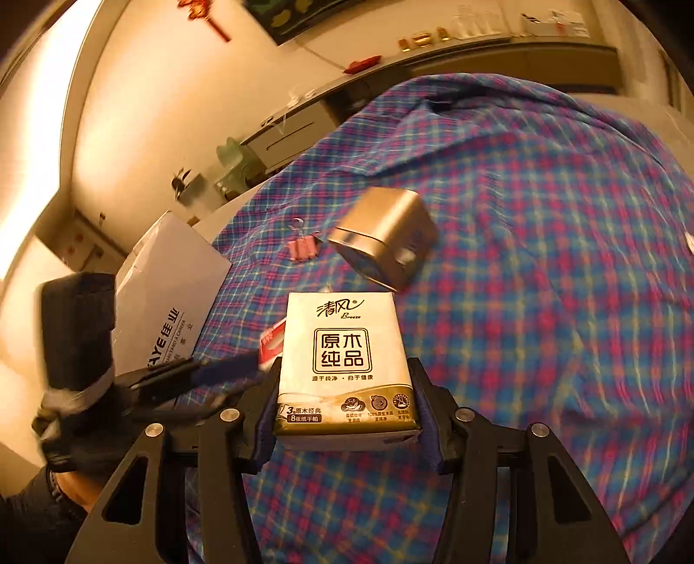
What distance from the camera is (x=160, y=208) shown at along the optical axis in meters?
2.62

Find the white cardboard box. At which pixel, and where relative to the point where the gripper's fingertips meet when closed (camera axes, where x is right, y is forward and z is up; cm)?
[169, 295], offset (-20.6, 13.2, 3.5)

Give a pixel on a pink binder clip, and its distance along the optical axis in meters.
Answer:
[304, 247], 0.253 meters

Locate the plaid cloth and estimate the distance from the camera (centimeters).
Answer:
(542, 304), 10.8 centimeters

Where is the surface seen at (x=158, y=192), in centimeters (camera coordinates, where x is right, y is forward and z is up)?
(-221.1, 239.1, 118.8)

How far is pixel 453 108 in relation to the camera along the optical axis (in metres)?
0.27

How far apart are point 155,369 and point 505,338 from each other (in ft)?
0.77

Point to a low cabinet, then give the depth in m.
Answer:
(295,130), 1.307 m

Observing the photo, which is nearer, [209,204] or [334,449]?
[334,449]

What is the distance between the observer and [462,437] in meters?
0.07

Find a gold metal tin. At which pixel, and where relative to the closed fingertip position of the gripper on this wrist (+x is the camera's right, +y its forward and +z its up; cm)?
(386, 237), offset (2.1, 1.6, 6.8)

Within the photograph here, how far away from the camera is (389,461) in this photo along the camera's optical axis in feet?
0.38

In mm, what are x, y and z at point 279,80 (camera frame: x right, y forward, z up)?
(-433, 1281, 1385)

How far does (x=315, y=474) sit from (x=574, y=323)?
0.16 meters

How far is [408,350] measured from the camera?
14.8 cm

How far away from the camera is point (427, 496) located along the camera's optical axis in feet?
0.31

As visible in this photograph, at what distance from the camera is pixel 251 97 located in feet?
4.61

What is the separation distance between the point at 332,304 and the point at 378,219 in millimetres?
63

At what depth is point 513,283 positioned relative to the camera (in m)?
0.13

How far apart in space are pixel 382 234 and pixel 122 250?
5901 mm

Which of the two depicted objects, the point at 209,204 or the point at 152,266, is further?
the point at 209,204

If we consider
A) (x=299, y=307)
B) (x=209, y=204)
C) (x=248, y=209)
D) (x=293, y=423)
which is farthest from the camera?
(x=209, y=204)
